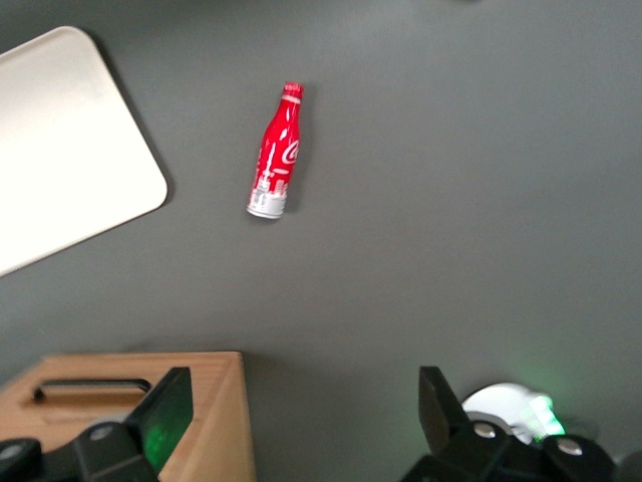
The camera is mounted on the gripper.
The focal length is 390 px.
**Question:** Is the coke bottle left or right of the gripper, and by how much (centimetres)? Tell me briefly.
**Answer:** Estimate: 5.9 centimetres to the left.

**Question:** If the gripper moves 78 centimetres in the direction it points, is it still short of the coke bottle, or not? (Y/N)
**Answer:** N

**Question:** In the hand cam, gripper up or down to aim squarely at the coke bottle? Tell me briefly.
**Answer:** Go up.

